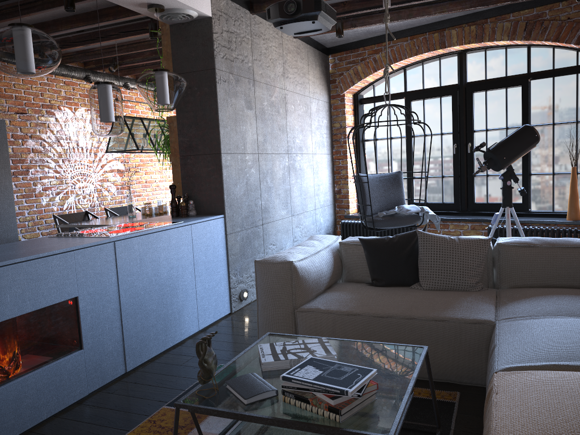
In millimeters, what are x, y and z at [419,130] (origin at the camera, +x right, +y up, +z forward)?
(11008, 7638, 42534)

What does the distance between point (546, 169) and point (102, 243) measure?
42.1m

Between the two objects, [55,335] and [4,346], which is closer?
[4,346]

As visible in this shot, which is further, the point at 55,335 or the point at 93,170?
the point at 93,170

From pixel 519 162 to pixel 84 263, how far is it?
42.2 metres

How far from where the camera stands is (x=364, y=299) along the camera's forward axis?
3.01m

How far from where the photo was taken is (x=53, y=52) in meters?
2.60

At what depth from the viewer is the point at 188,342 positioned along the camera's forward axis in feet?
11.7

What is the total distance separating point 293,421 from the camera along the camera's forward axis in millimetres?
1570

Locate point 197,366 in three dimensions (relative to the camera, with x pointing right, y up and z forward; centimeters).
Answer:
(-57, -91, 312)

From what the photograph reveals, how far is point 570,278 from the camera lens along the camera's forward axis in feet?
9.82

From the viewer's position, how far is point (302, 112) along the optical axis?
575 cm

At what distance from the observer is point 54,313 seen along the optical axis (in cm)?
259

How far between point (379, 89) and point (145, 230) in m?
42.2

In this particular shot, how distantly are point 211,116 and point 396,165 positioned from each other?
134ft

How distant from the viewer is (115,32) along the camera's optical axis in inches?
204

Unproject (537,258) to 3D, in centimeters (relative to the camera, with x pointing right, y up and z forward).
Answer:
(152, -23, 308)

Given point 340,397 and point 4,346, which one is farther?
point 4,346

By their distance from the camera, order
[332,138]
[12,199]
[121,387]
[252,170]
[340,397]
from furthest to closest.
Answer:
[332,138], [12,199], [252,170], [121,387], [340,397]

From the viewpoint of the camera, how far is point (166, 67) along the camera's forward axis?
436 cm

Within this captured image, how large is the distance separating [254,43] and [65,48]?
2270mm

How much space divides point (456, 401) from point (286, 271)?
115 cm

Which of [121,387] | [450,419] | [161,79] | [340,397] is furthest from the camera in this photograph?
[161,79]
